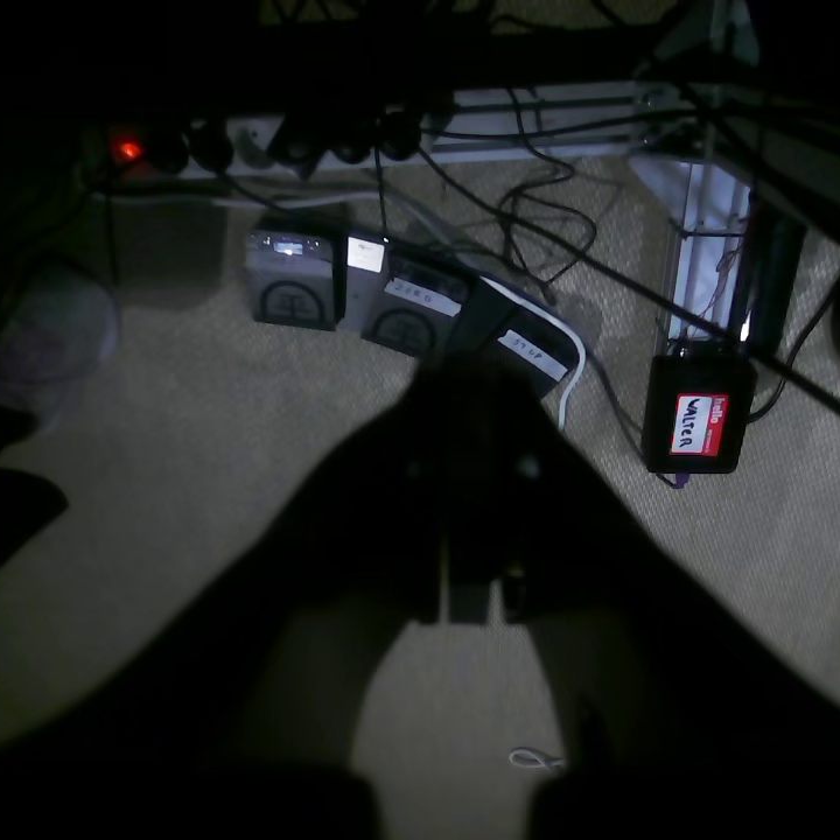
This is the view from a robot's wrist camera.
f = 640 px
Question: need width of the labelled black box
(in cm)
Answer: 10.4

Question: What's the camera depth reading for the power strip? (in cm)
Answer: 53.1

